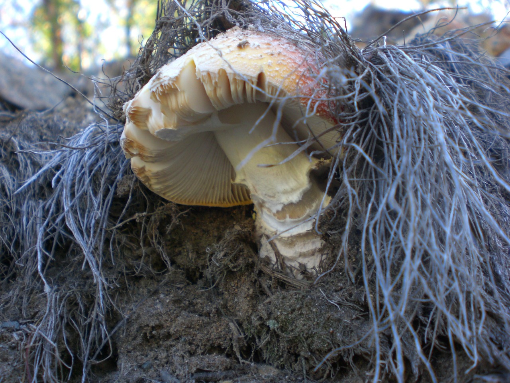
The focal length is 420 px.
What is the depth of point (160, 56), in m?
0.209
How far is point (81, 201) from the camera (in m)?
0.213
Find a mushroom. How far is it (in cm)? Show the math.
Position in the image: (238, 138)
Edge pixels: (175, 60), (322, 250)
Apparent span = sqrt((322 - 175)**2 + (250 - 60)**2) = 240 px
Real span ~ 10.2 cm
Depth = focal length * real span / apparent span = 420 * 10.2 / 240 = 17.9 cm
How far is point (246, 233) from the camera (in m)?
0.197
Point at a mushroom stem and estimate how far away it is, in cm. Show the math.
Position in the image: (275, 185)
Edge pixels: (242, 105), (310, 271)
Apparent span = sqrt((310 - 242)**2 + (271 - 105)**2) = 179 px
Real span ~ 8.0 cm
Depth = focal length * real span / apparent span = 420 * 8.0 / 179 = 18.8 cm
